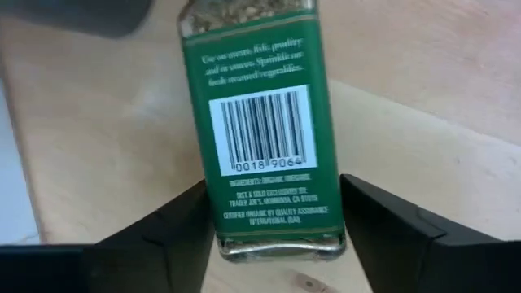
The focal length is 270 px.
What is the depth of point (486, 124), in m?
0.10
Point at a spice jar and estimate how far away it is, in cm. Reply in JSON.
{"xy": [252, 41], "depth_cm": 7.2}
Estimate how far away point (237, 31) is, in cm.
7.3
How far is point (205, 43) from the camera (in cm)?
7.5
